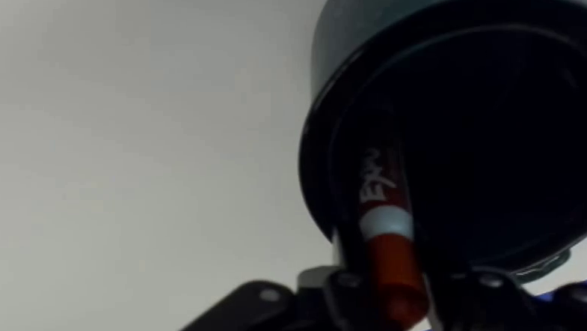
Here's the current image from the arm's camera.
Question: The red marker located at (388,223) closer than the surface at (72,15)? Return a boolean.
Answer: true

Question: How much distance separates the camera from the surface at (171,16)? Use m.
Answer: 0.237

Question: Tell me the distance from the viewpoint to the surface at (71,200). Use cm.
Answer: 29.4

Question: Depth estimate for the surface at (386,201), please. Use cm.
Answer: 17.2

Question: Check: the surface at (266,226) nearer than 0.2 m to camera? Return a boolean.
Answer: false

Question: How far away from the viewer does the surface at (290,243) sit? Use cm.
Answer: 30.8

